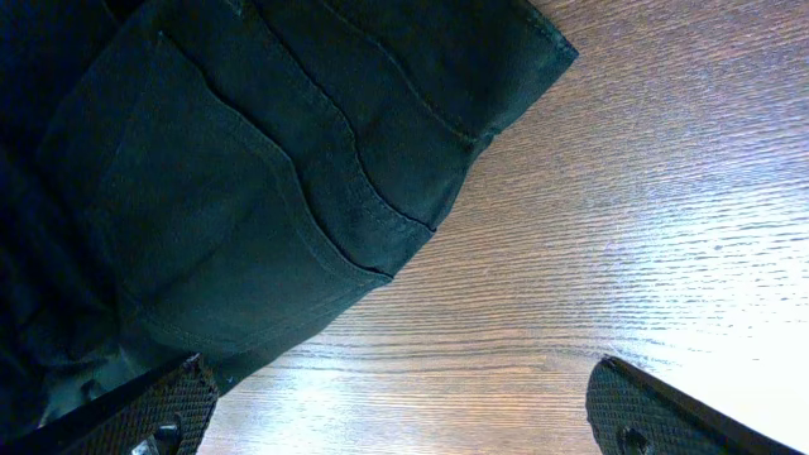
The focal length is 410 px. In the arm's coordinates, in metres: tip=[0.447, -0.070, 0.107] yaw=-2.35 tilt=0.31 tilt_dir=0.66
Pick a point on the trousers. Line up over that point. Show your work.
Trousers: at (253, 190)
Spot straight below the gripper: (474, 212)
Error right in the picture ≈ -0.105 m
Error up in the picture ≈ 0.008 m
Picture right, in the arm's axes = (cos(yaw), sin(yaw)) = (cos(-2.35), sin(-2.35)) = (-0.703, -0.711)
Picture up, in the arm's axes = (-sin(yaw), cos(yaw)) = (0.711, -0.703)
Move = error right × picture right + error up × picture up = -0.105 × (-0.703, -0.711) + 0.008 × (0.711, -0.703) = (0.080, 0.069) m
Target = tip + move = (0.447, -0.070) + (0.080, 0.069) = (0.527, -0.001) m
Distance to move = √(0.080² + 0.069²) = 0.106 m
Lined up before the move (within 0.02 m)? 0.106 ≥ 0.02, so no
